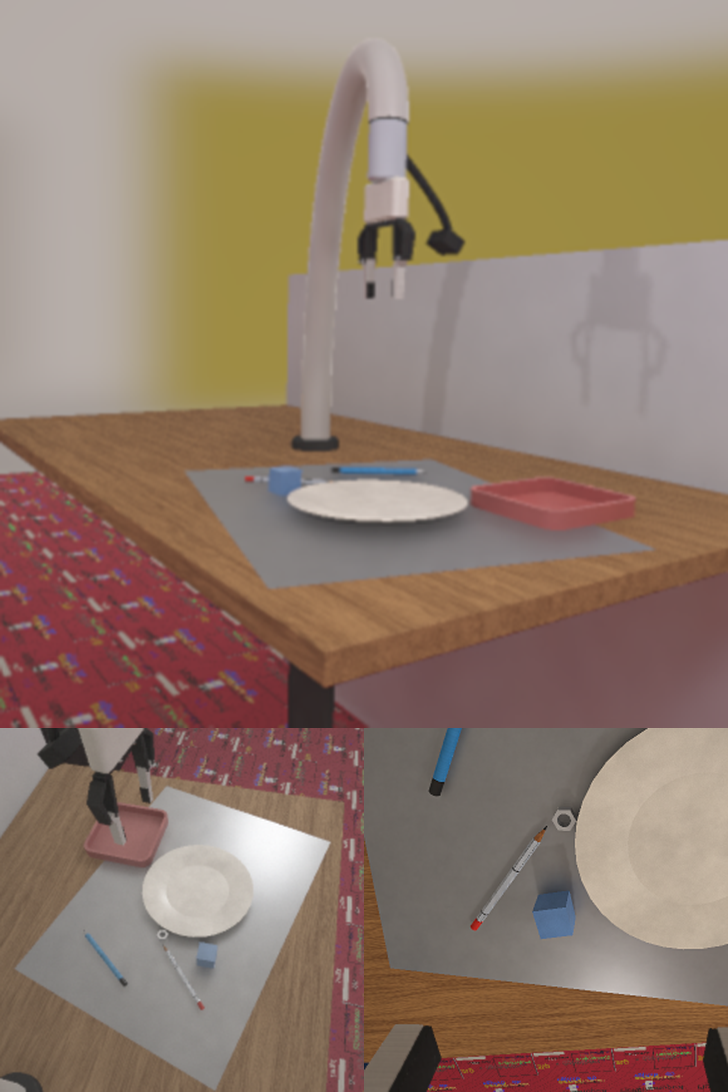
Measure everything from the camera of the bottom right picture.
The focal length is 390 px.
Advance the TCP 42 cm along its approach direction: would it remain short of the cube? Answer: No.
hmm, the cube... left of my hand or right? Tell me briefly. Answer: With the gripper as reference, the cube sits to the left.
